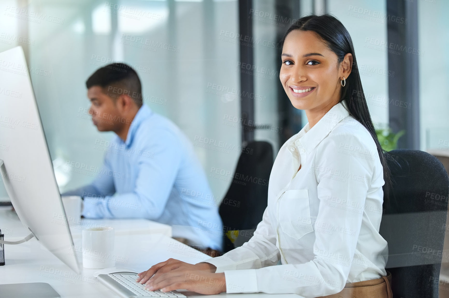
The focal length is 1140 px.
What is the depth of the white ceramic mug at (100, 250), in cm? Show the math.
Edge pixels: (98, 227), (98, 268)
Physical size: about 9.5 cm
Size in pixels = 268 - 227 = 41 px
Depth = focal length * physical size / size in pixels = 1140 * 9.5 / 41 = 264.1 cm
